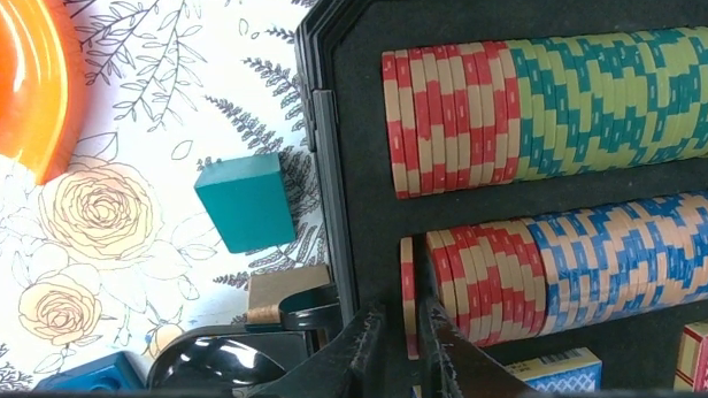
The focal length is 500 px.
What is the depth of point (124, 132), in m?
0.165
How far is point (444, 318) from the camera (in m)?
0.121
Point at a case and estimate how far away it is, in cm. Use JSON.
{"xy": [383, 10], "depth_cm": 12.3}
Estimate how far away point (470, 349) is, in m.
0.101
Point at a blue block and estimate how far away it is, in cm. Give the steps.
Location: (241, 193)
Opposite edges: (209, 212), (285, 195)
Size in the image = √((285 − 209)² + (212 − 195)²) = 78 px
Physical size ≈ 2.4 cm
Depth = focal length × physical size / size in the image = 500 × 2.4 / 78 = 15.4 cm
